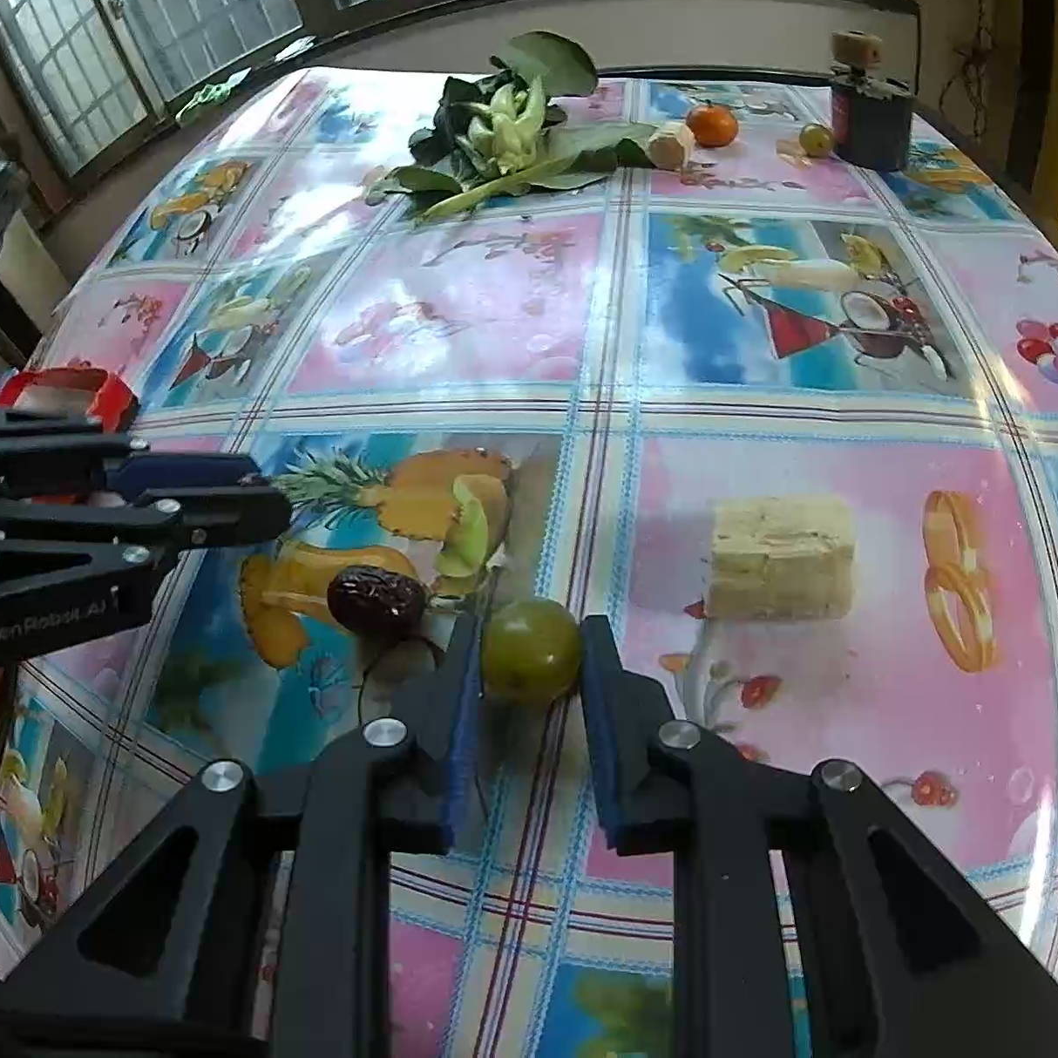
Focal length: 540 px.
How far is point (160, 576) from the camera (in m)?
0.11
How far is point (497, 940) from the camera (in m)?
0.09
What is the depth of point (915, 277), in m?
0.18
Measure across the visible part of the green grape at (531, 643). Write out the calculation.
Physical size ≈ 2.4 cm
Endpoints: (524, 704), (538, 597)
Size in pixels = √((538 − 524)² + (704 − 597)²) = 108 px
